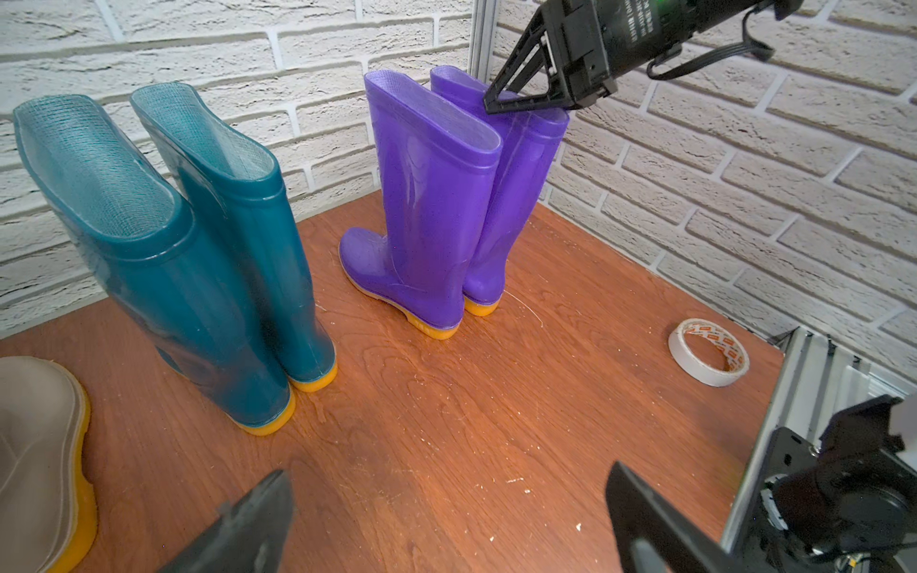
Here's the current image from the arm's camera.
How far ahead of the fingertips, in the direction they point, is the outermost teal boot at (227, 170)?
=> roughly 6 inches
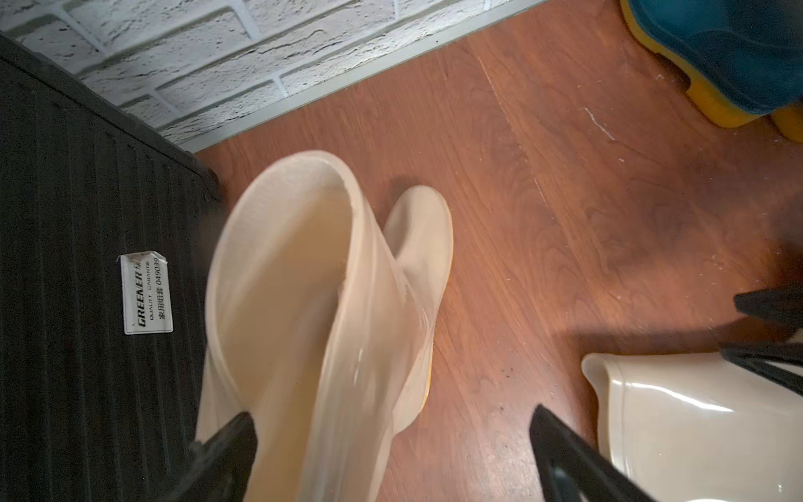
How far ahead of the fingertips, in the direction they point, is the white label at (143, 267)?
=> roughly 6 inches
